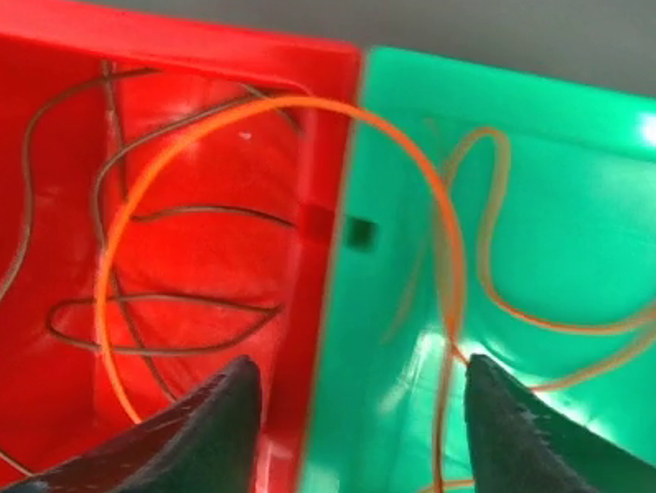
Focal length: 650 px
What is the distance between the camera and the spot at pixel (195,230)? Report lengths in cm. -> 22.6
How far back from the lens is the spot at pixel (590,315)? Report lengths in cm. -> 18.9
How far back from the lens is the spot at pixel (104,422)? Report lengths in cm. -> 25.4
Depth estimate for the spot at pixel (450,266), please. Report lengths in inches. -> 7.6
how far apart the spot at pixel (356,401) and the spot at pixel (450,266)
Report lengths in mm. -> 69
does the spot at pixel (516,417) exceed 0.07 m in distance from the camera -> yes
